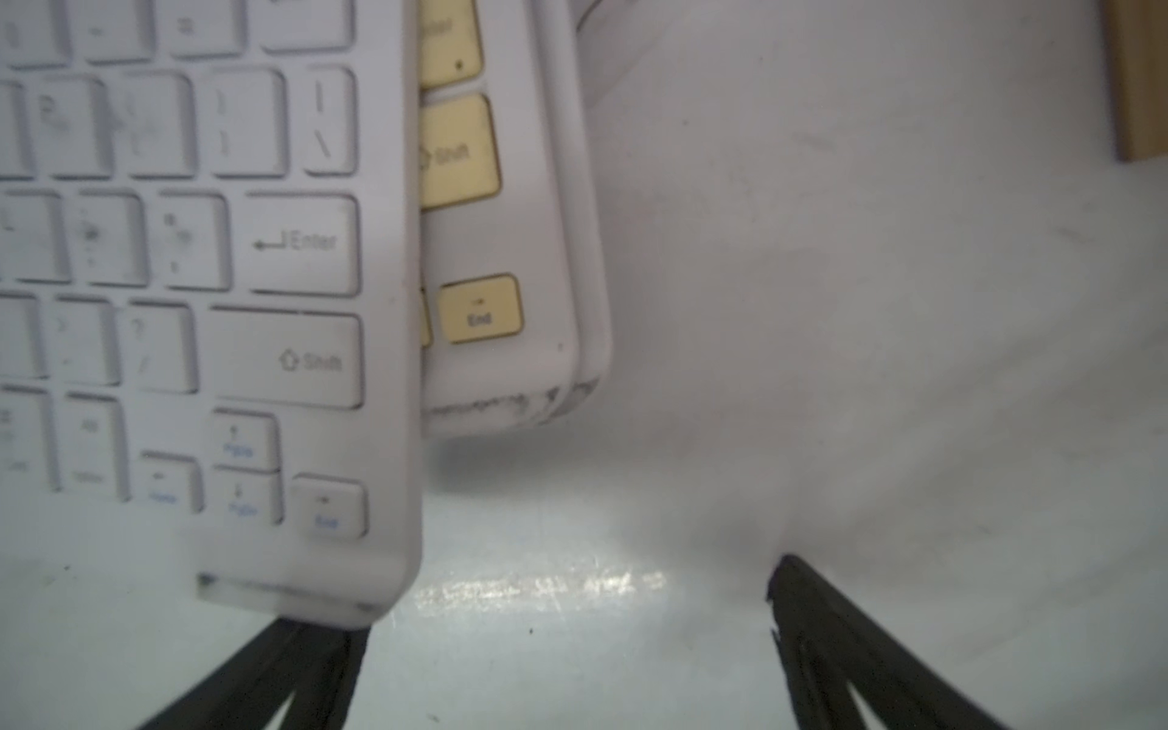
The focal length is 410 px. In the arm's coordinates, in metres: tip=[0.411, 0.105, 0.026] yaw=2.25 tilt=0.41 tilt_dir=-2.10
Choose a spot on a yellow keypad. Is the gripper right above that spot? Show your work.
Yellow keypad: pixel (469, 151)
Where the gripper would land: (582, 545)
Error right in the picture ≈ -0.014 m
Error up in the picture ≈ 0.082 m
Picture right, in the arm's axes = (cos(yaw), sin(yaw)) = (cos(2.25), sin(2.25)) = (-0.628, 0.778)
Picture up, in the arm's axes = (-sin(yaw), cos(yaw)) = (-0.778, -0.628)
Move = error right × picture right + error up × picture up = -0.014 × (-0.628, 0.778) + 0.082 × (-0.778, -0.628) = (-0.055, -0.062) m
New position = tip + move = (0.411, 0.105) + (-0.055, -0.062) = (0.356, 0.043) m
Distance to move = √((-0.055)² + (-0.062)²) = 0.083 m
Lined up (within 0.02 m)? 0.083 ≥ 0.02, so no
